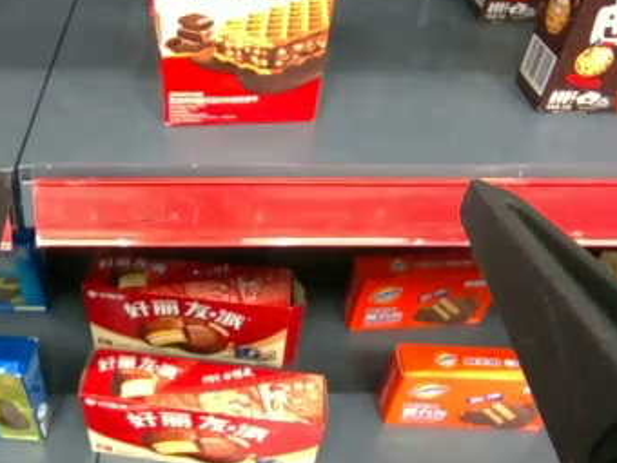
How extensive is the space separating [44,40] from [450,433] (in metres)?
0.543

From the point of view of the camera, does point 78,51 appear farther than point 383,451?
No

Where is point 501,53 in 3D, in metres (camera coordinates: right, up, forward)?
(0.140, 0.132, 0.462)

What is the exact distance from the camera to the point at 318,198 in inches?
13.54

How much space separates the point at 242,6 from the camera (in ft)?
1.024

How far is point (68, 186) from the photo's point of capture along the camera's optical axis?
0.317 metres

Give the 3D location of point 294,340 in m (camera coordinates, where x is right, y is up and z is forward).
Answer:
(-0.016, -0.119, 0.659)

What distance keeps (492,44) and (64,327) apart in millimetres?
526

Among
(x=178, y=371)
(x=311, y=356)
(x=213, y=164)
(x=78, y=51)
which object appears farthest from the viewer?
(x=311, y=356)

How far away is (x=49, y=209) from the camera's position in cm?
32.1

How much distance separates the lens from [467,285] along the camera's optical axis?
692 mm

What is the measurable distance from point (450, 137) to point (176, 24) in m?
0.176

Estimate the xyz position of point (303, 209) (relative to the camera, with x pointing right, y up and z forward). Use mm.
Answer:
(-3, 13, 346)

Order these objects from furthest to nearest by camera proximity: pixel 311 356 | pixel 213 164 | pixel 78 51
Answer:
1. pixel 311 356
2. pixel 78 51
3. pixel 213 164

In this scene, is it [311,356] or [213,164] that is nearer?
[213,164]

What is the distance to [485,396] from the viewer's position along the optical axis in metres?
0.620

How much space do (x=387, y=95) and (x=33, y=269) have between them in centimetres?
46.6

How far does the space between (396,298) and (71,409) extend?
0.376m

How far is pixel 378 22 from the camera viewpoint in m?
0.488

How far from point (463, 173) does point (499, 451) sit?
39.8 cm

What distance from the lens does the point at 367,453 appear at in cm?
62.0

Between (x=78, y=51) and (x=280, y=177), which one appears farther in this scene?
(x=78, y=51)

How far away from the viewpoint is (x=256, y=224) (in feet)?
1.136
